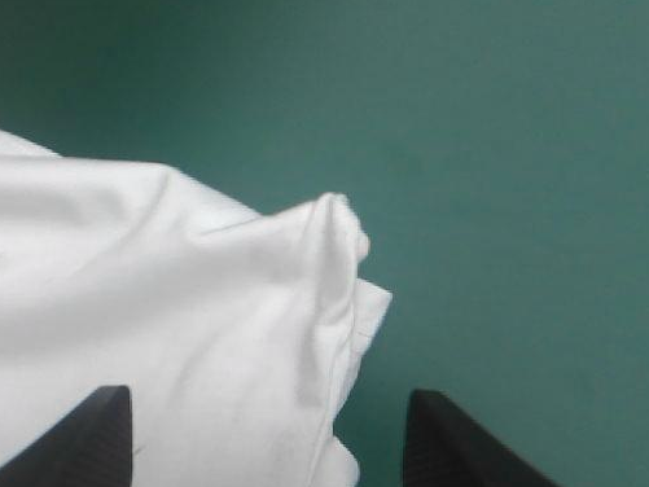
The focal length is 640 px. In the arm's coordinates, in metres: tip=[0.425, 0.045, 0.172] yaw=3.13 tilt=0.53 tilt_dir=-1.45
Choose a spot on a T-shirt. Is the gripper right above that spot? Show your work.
T-shirt: at (43, 268)
Where the gripper would land: (282, 410)
Gap right in the picture ≈ -0.084 m
Gap up in the picture ≈ 0.045 m
Picture right, in the arm's axes = (cos(yaw), sin(yaw)) = (cos(3.13), sin(3.13)) = (-1.000, 0.012)
Picture up, in the arm's axes = (-sin(yaw), cos(yaw)) = (-0.012, -1.000)
Move = gap right * picture right + gap up * picture up = -0.084 * (-1.000, 0.012) + 0.045 * (-0.012, -1.000) = (0.083, -0.046) m
New position = tip + move = (0.425, 0.045) + (0.083, -0.046) = (0.508, -0.001) m
Length of the move = sqrt(0.083^2 + (-0.046)^2) = 0.095 m
Lined up (within 0.02 m)? 0.095 >= 0.02, so no
